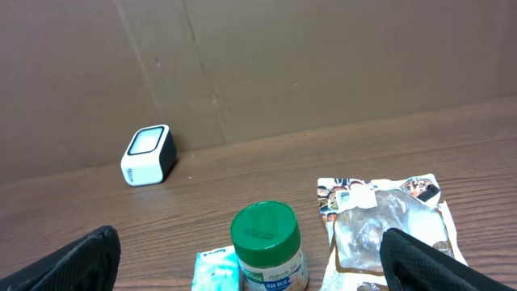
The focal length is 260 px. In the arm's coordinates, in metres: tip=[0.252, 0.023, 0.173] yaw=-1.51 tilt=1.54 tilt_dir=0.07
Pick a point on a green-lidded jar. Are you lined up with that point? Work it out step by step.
Green-lidded jar: at (264, 230)
Going straight down, the gripper lands: below the image
Offset right in the image ~ -0.015 m
Offset up in the image ~ 0.111 m
Image right, in the arm's axes = (cos(yaw), sin(yaw)) = (cos(-1.51), sin(-1.51)) = (0.061, -0.998)
Image up, in the arm's axes = (-sin(yaw), cos(yaw)) = (0.998, 0.061)
Move = offset right * image right + offset up * image up = -0.015 * (0.061, -0.998) + 0.111 * (0.998, 0.061) = (0.110, 0.022) m
New position = tip + move = (0.252, 0.023) + (0.110, 0.022) = (0.362, 0.045) m
Length of the move = sqrt(0.110**2 + 0.022**2) = 0.112 m
Lined up (within 0.02 m)? 0.112 >= 0.02, so no
